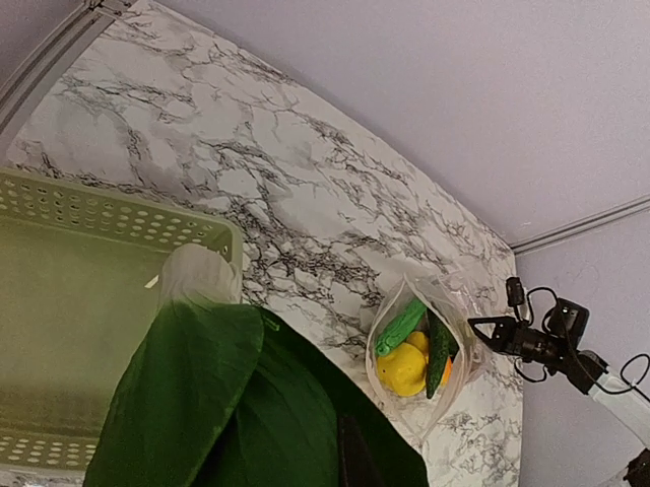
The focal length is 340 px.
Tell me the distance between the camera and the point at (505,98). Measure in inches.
Roughly 20.7 inches
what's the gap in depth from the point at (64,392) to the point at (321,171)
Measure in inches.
Roughly 11.2 inches
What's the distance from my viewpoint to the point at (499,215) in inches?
Roughly 33.2 inches
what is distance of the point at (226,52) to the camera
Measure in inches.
Roughly 17.7 inches
